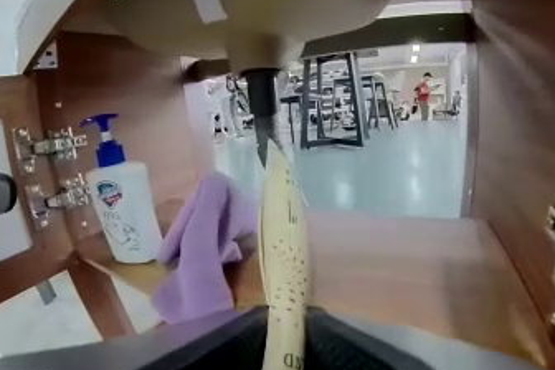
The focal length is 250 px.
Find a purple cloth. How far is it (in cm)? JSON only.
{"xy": [218, 215], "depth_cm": 18.8}
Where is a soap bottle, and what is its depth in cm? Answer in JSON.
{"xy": [119, 189], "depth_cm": 22.8}
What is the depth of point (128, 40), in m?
0.368
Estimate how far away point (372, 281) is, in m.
0.202
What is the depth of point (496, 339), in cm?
12.2
